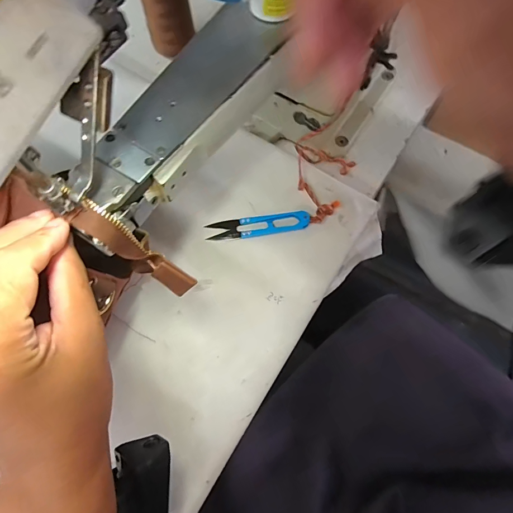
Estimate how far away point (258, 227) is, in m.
0.342
